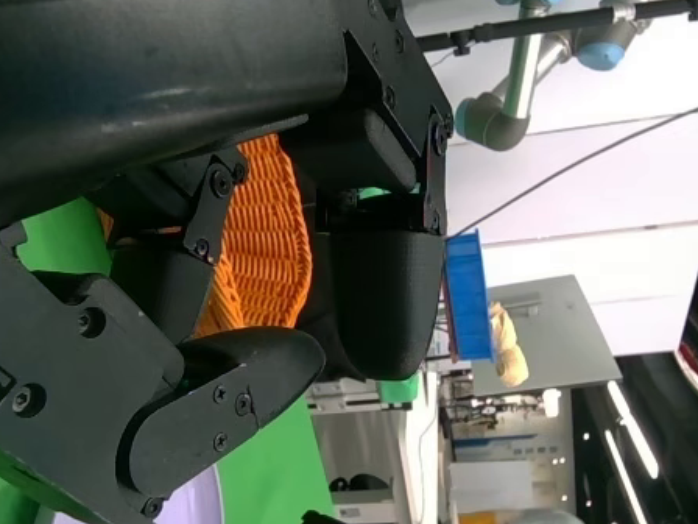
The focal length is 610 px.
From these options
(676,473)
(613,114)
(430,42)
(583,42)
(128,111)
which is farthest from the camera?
(676,473)

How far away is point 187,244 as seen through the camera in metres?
0.14

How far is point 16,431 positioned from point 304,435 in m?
0.72

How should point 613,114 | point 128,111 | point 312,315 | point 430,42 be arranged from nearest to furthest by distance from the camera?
point 128,111 → point 430,42 → point 312,315 → point 613,114

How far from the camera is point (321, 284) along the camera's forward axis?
3.681 feet

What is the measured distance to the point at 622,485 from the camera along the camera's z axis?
17.695 feet

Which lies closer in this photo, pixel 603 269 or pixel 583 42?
pixel 583 42

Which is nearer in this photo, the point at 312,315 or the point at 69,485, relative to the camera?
the point at 69,485

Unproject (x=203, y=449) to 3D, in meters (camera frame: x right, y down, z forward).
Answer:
(-0.023, 0.030, 0.098)

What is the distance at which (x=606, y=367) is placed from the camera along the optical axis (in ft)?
4.80

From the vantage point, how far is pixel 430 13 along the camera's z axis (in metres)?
1.77

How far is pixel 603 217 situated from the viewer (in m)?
2.19

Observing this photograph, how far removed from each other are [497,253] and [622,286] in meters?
0.52

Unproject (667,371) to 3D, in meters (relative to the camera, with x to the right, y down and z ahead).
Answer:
(2.825, 0.974, 5.326)

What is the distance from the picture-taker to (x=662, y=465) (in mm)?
5327

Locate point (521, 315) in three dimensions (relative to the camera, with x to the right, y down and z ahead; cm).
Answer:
(48.5, 15.2, 171.5)

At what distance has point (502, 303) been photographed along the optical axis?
179.3cm

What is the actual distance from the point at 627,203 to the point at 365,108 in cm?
227.9

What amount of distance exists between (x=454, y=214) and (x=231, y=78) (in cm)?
220.1

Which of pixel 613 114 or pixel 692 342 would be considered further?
pixel 692 342

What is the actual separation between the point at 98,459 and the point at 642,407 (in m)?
6.31

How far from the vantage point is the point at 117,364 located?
3.36 inches

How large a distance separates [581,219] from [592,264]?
206 mm
